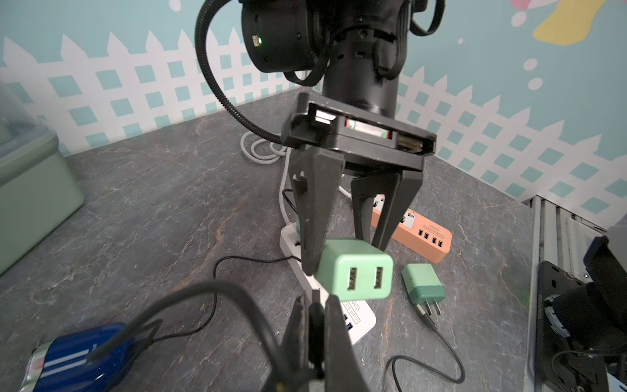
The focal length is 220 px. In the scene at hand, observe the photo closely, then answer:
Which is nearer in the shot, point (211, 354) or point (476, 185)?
point (211, 354)

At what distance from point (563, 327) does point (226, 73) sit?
0.780 m

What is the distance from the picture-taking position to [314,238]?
132mm

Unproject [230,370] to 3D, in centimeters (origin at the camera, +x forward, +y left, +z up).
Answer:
(22.2, 8.7, -17.1)

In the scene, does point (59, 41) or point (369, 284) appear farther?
point (59, 41)

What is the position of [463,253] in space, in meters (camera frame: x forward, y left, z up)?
(0.369, -0.248, -0.100)

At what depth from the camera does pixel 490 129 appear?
20.46 inches

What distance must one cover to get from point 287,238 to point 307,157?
19.3 centimetres

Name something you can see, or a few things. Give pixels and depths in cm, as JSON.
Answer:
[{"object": "blue striped shaver", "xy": [78, 360], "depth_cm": 18.6}, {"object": "light green USB charger block", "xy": [356, 268], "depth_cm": 12.3}]

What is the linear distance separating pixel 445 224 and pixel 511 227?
0.146 meters

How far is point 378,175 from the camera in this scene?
160mm

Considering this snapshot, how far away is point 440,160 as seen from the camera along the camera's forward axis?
56.0cm

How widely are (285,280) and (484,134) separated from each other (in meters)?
0.564

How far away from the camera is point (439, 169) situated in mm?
531

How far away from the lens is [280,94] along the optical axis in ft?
2.220

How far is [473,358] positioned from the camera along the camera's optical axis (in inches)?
10.35

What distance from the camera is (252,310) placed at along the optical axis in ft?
0.203

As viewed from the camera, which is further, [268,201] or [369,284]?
[268,201]
